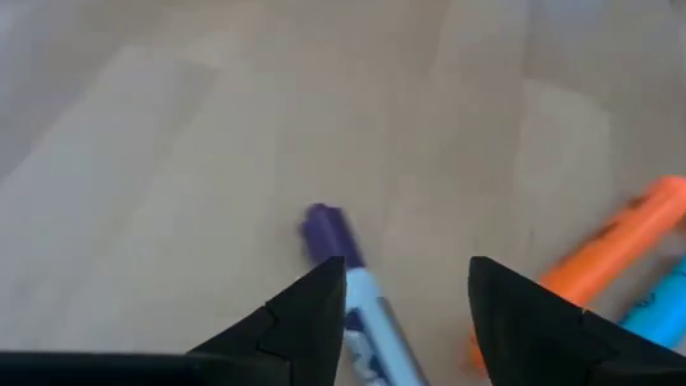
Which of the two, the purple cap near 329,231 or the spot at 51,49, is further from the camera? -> The spot at 51,49 is the more distant one.
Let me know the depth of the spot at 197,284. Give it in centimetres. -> About 14.2 centimetres.
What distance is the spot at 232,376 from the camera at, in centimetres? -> 4.1 centimetres or so.
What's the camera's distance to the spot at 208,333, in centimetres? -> I'd say 13.4 centimetres.
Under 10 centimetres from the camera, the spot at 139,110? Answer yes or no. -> no
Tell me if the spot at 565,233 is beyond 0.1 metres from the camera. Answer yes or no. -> yes
